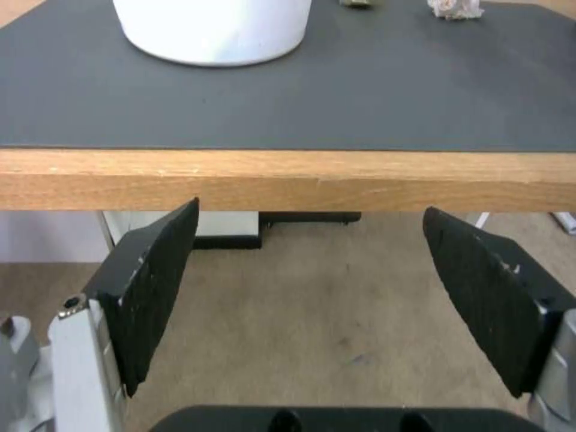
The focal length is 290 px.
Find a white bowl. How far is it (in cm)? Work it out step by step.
Location: (192, 32)
Opposite edges: (124, 33), (304, 33)
Apparent size = 304 - 124 = 180 px
Real size ~ 16.6 cm
Distance = focal length * real size / apparent size = 290 * 16.6 / 180 = 26.7 cm
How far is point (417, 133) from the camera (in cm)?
22.0
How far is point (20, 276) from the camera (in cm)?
107.2
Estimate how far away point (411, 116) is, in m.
0.235
